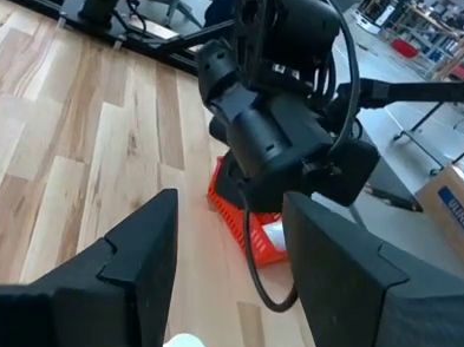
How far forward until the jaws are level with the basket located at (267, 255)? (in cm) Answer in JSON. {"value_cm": 29.1}
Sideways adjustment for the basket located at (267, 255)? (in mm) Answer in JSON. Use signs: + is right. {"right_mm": 69}
